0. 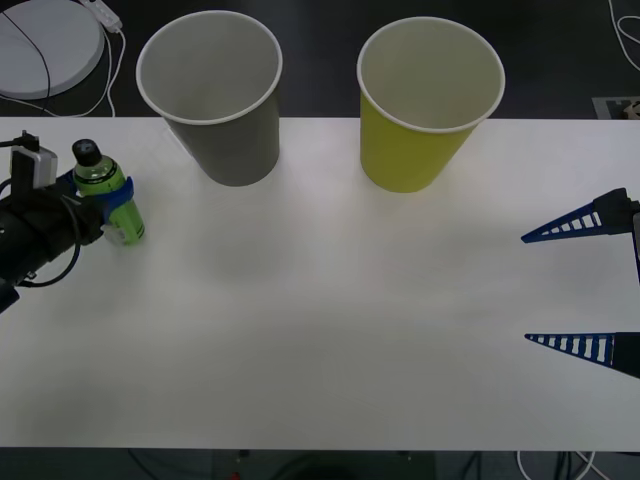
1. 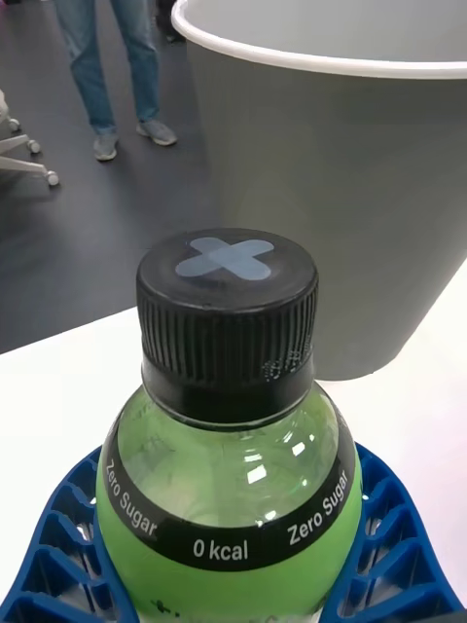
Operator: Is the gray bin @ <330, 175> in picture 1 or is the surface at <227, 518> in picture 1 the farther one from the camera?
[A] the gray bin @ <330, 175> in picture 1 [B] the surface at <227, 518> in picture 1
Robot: [A]
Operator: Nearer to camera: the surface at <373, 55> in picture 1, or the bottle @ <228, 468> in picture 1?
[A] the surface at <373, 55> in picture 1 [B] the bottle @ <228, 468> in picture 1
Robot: [B]
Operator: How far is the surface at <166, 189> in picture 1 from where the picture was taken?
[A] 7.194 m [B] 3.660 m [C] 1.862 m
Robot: [C]
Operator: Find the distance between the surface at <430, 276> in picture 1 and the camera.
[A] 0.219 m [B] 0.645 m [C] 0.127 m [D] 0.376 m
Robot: [A]
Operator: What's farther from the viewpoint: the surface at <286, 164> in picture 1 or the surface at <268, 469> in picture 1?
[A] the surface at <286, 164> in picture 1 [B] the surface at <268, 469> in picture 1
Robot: [A]
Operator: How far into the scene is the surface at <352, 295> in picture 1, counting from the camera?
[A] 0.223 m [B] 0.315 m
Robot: [A]
